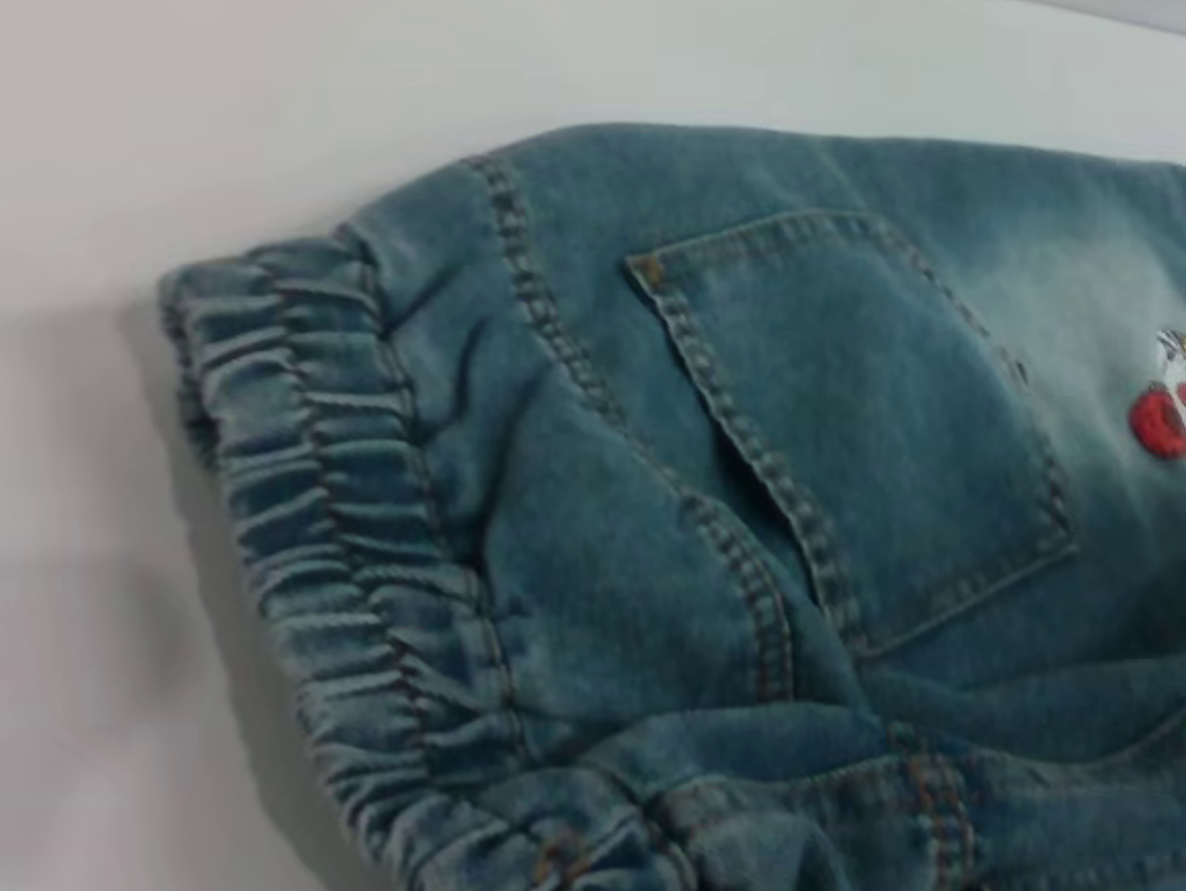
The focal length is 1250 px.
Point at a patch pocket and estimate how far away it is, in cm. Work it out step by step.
Position in the image: (854, 382)
Edge pixels: (770, 218), (982, 600)
Span in pixels = sqrt((982 - 770)^2 + (600 - 218)^2) = 437 px
Real span: about 12.2 cm
Distance from the camera = focal length * real span / span in pixels = 1250 * 12.2 / 437 = 34.9 cm
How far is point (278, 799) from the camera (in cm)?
23.4
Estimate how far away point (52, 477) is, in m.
0.242
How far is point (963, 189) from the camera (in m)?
0.423
